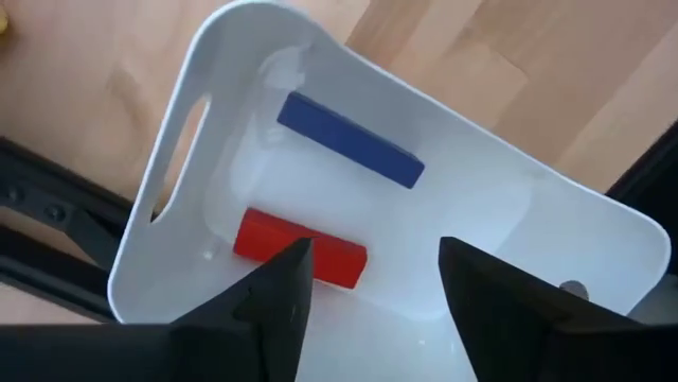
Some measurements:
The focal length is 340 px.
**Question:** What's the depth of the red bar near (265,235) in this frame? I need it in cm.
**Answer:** 19.4 cm.

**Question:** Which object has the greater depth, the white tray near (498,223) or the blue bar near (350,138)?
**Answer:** The white tray.

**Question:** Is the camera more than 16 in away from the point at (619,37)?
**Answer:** No.

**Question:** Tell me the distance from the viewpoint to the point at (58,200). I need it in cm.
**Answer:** 17.5 cm.

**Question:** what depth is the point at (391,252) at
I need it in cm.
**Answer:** 22.0 cm.

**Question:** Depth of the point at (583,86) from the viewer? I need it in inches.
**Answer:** 7.4 in.

